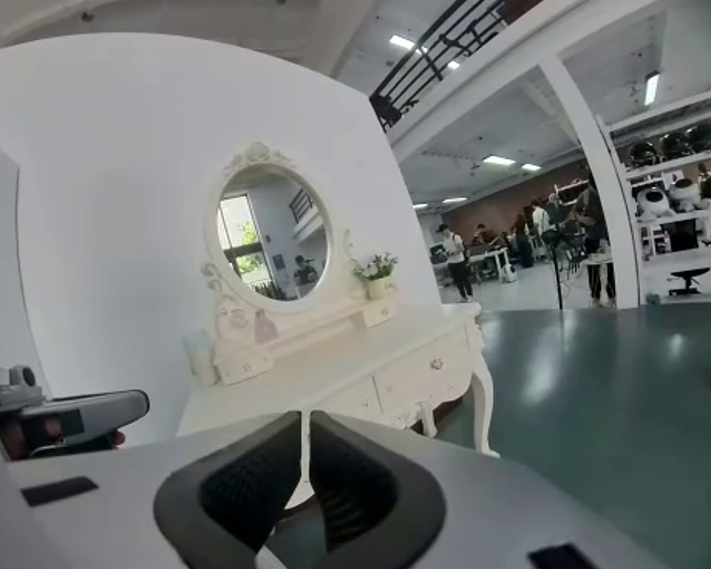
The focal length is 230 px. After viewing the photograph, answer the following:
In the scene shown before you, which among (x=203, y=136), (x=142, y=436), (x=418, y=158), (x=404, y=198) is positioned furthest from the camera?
(x=418, y=158)

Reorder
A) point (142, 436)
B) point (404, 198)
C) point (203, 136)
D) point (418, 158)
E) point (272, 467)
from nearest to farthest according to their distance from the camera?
point (272, 467) < point (142, 436) < point (203, 136) < point (404, 198) < point (418, 158)

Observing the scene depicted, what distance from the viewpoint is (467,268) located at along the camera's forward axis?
4.25m

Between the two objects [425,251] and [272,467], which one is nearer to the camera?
[272,467]

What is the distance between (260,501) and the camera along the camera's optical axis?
0.06 meters

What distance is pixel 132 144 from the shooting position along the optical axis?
526 mm

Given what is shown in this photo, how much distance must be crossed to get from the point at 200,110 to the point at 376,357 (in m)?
1.09

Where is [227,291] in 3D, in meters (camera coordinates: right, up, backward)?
(-0.415, -0.018, -0.690)

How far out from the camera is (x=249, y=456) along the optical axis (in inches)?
2.43

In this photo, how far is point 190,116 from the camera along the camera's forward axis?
0.66 m

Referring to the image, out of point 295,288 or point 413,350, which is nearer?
point 413,350

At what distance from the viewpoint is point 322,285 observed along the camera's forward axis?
0.89m

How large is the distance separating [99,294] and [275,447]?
794 millimetres

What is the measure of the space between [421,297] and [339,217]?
0.56m

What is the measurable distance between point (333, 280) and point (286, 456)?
836 mm

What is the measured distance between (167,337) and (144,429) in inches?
11.84

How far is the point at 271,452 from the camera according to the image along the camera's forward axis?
72 mm

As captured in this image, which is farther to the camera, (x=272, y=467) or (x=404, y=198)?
(x=404, y=198)

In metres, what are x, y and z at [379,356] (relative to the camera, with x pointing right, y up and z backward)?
(0.062, -0.177, -0.568)

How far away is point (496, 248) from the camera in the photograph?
4.47m

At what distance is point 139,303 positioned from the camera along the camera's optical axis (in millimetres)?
510

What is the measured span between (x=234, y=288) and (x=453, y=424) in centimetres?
129.6

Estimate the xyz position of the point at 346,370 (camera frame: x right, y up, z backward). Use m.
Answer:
(-0.016, -0.201, -0.527)
